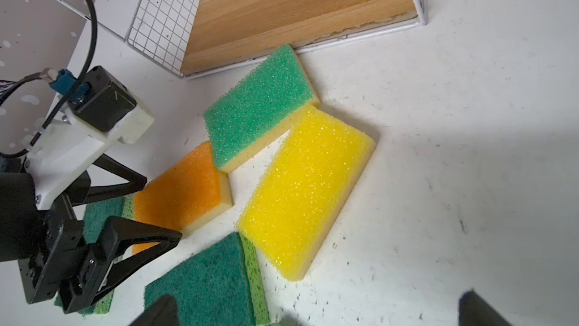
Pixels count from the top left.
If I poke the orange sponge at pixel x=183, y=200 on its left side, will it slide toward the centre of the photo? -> yes
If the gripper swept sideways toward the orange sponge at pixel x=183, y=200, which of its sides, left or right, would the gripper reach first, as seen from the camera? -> right
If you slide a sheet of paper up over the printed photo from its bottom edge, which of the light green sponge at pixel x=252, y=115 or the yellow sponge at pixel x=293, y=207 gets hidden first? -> the yellow sponge
